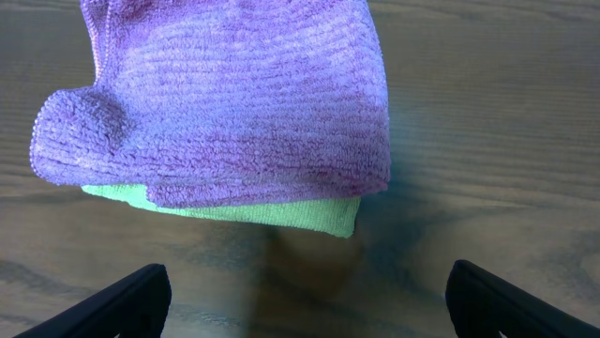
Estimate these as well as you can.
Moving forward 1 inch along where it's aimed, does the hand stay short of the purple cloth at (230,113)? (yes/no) yes
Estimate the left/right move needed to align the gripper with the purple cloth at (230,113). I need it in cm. Measured left/right from the fingertips, the purple cloth at (230,113) sits 3.5 centimetres left.
